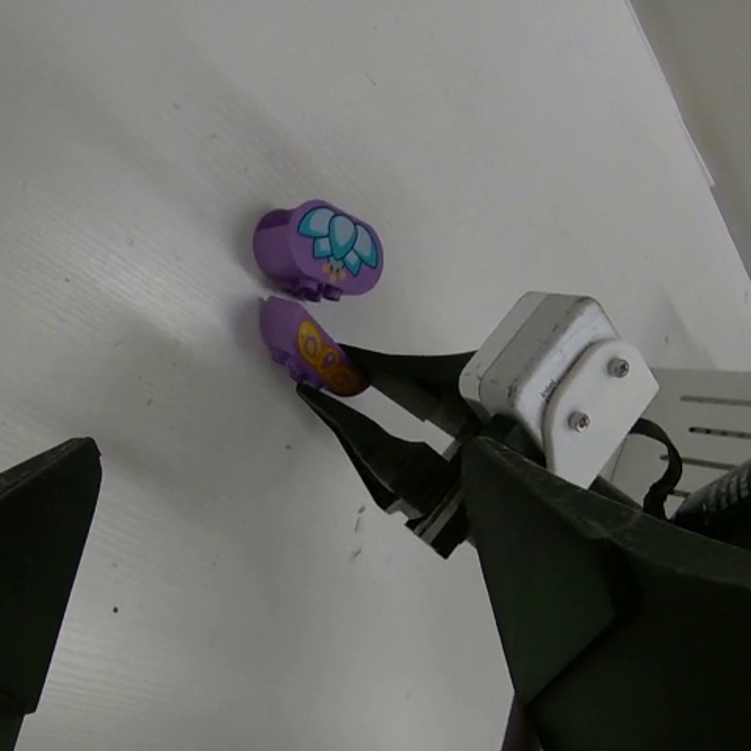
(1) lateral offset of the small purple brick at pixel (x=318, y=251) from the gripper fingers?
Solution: right: 0.015 m
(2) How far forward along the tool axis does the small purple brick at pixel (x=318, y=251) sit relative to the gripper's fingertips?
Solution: roughly 0.154 m
